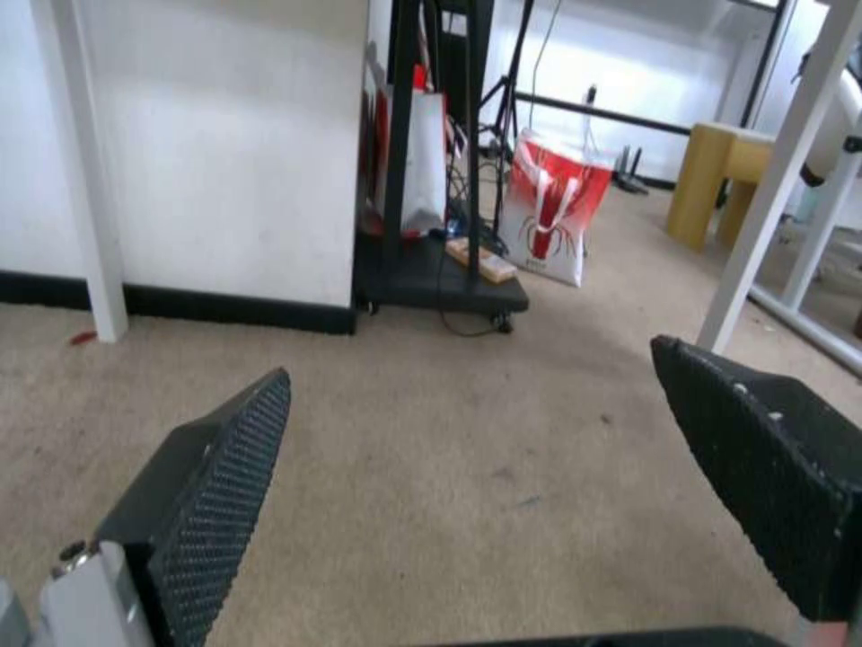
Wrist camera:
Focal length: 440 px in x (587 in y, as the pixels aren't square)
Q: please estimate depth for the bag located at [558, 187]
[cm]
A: Roughly 127 cm
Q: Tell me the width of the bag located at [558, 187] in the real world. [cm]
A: Roughly 25 cm
